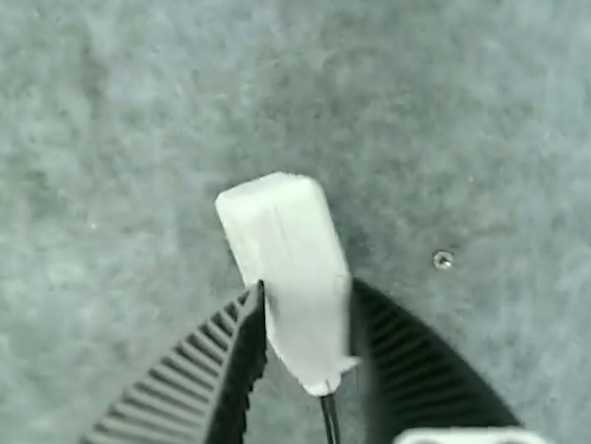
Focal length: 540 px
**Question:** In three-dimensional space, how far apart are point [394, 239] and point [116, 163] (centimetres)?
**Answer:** I get 7.5 cm.

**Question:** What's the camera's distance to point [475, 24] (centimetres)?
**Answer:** Maybe 13.8 cm.

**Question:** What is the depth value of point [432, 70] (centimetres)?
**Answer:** I'd say 13.9 cm.

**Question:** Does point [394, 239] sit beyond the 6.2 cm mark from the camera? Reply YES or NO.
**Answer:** YES

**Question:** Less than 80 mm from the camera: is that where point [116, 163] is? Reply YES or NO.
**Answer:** NO

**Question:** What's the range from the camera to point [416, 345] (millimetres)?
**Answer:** It's about 98 mm away.

